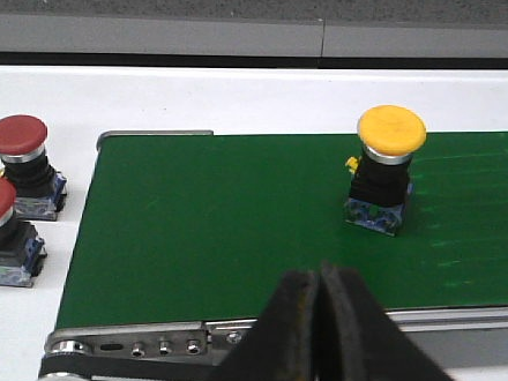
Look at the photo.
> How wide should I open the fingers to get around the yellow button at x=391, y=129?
3.7 centimeters
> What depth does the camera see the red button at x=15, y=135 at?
37.9 centimeters
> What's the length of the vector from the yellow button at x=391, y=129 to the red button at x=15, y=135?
25.0 centimeters
